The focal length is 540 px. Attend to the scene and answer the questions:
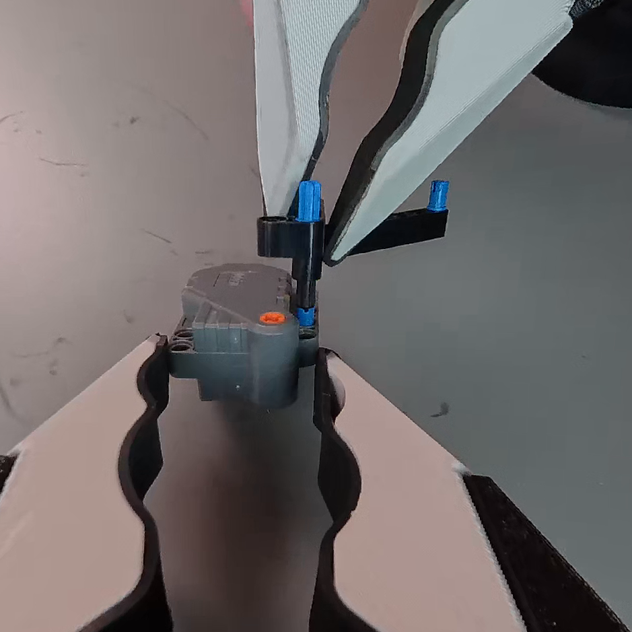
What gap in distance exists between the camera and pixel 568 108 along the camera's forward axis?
0.862ft

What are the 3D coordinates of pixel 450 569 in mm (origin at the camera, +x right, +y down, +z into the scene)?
(19, 36, 74)

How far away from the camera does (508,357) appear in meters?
0.20

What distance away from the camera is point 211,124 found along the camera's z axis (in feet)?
0.75

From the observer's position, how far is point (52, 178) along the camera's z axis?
205 mm

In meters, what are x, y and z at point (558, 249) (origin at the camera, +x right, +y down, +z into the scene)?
(0.088, -0.021, 0.224)

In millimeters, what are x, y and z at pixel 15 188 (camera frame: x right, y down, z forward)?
(-113, -47, 199)

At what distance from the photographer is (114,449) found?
90 mm

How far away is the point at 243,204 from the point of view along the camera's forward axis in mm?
212

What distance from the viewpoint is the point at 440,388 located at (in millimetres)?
187

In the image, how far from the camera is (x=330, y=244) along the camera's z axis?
141mm

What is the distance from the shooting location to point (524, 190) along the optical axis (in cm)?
23.6
